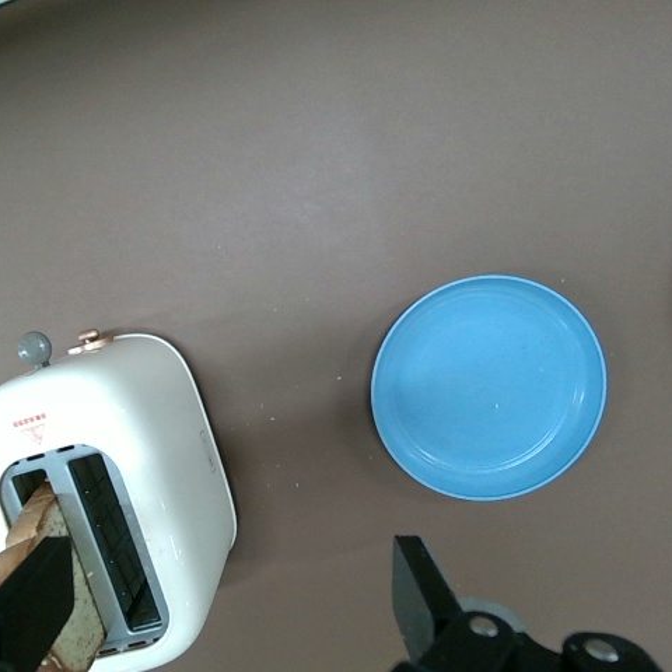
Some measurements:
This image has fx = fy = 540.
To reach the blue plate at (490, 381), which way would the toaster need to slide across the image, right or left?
right
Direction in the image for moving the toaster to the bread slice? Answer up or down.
down
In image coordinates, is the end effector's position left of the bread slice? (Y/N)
N
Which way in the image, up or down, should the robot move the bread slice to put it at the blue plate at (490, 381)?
up
